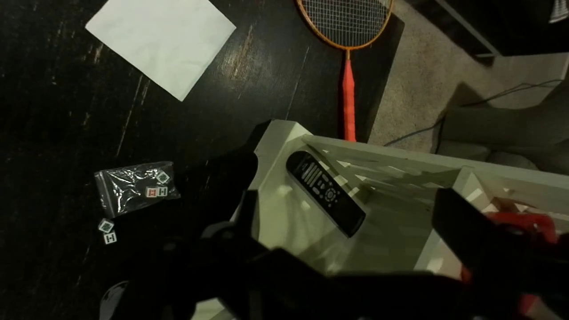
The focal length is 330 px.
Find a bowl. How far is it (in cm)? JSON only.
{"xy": [533, 220], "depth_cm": 33.7}
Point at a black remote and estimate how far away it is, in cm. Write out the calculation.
Location: (327, 194)
Edge pixels: (315, 201), (336, 181)
Size in the image = √((336 - 315)² + (201 - 181)²) = 29 px
Physical size ≈ 5.7 cm
Distance = focal length × physical size / size in the image = 330 × 5.7 / 29 = 64.9 cm
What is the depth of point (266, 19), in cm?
61.4
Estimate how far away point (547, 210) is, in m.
0.334
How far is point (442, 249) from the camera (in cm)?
33.2
